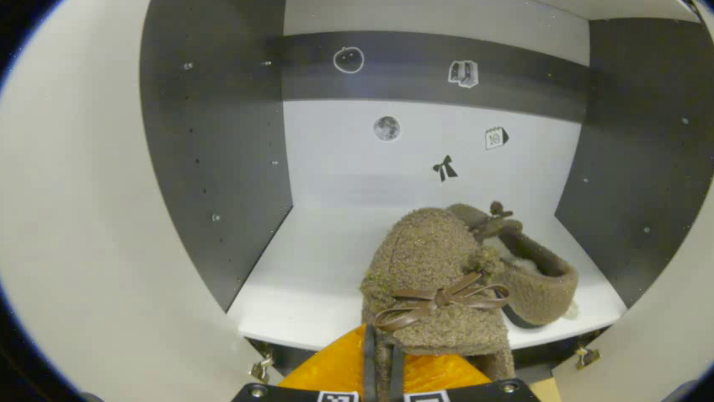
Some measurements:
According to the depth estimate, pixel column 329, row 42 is 30.8 centimetres from the camera.
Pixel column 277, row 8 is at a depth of 25.9 centimetres.
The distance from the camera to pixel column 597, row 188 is 29.2 centimetres.
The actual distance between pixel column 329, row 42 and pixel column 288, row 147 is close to 19.3 centimetres.
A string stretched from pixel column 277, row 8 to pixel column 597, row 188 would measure 55.7 centimetres.
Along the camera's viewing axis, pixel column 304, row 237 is 37.1 centimetres out.
